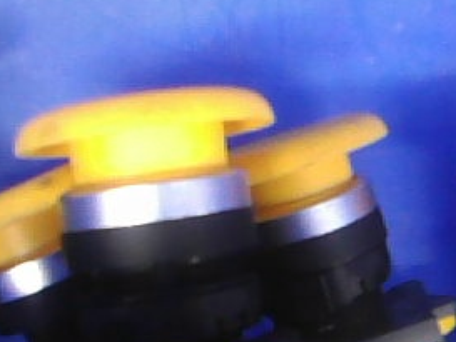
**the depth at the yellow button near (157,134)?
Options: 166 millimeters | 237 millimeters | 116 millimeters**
116 millimeters

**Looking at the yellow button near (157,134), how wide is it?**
12 millimeters.

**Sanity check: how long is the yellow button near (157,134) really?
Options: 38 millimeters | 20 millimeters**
38 millimeters

